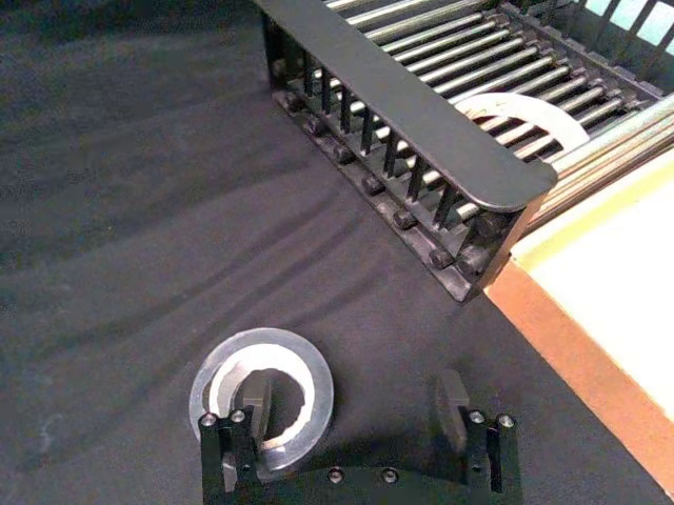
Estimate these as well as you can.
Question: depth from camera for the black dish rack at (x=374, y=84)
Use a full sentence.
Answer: The camera is separated from the black dish rack at (x=374, y=84) by 186 mm.

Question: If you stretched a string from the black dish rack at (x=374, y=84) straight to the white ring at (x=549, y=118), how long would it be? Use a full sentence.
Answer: Between the black dish rack at (x=374, y=84) and the white ring at (x=549, y=118), the distance is 156 mm.

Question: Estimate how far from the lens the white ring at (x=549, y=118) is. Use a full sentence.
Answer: The depth of the white ring at (x=549, y=118) is 277 mm.

